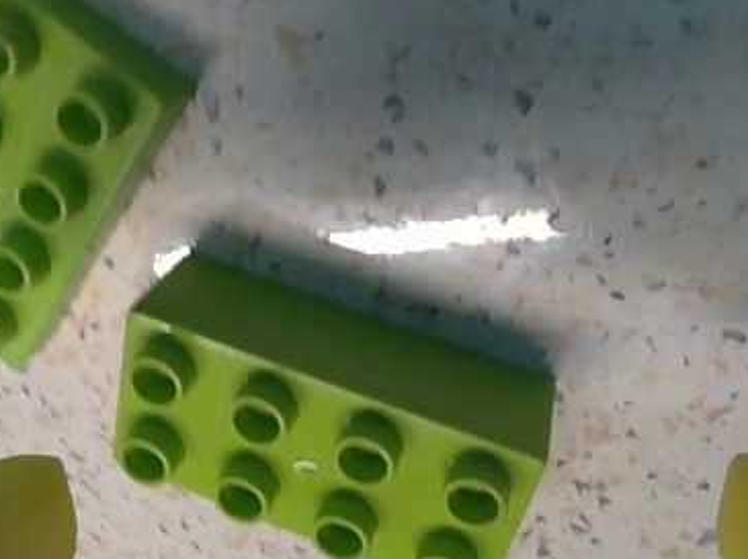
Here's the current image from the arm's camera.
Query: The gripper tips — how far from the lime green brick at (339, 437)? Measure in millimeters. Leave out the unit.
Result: 23
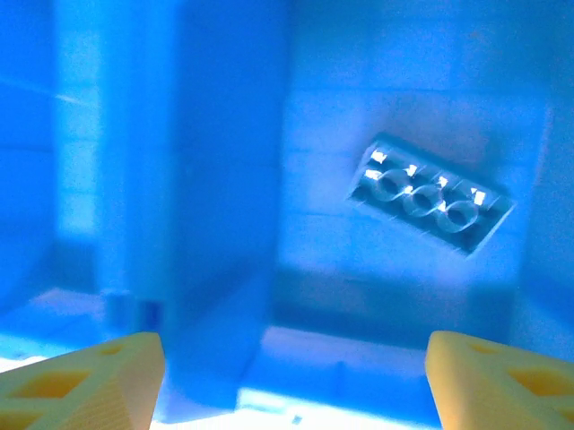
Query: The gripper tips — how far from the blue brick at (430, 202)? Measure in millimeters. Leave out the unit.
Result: 110
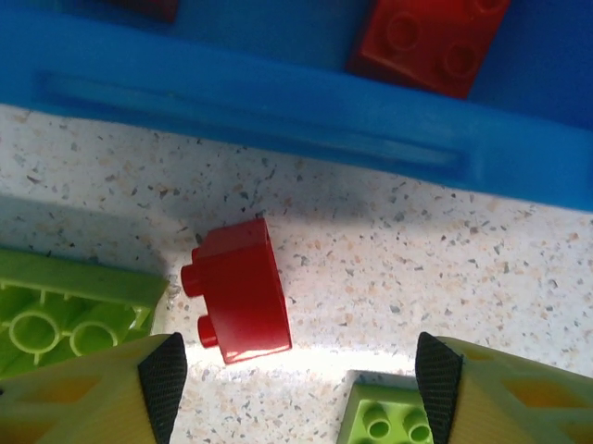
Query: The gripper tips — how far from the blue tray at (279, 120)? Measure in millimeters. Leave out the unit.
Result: 60
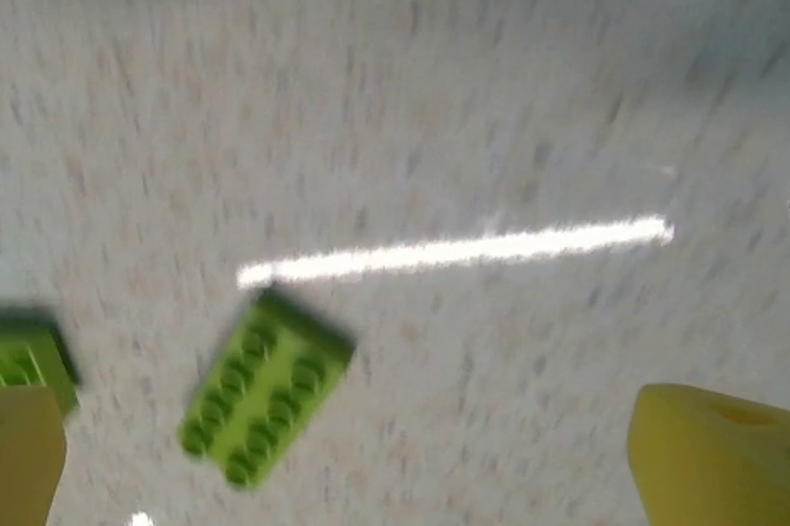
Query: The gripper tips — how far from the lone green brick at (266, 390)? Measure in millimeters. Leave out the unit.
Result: 99
